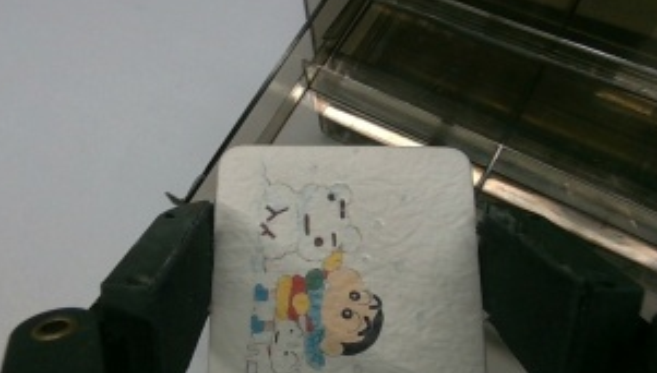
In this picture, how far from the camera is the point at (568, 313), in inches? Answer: 2.7 inches
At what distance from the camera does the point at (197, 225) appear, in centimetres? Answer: 8.2 centimetres
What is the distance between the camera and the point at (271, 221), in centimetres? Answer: 9.1 centimetres
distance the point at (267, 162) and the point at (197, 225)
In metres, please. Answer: 0.020 metres
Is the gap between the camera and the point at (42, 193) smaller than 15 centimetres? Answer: no
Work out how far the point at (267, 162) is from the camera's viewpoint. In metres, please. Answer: 0.095 metres
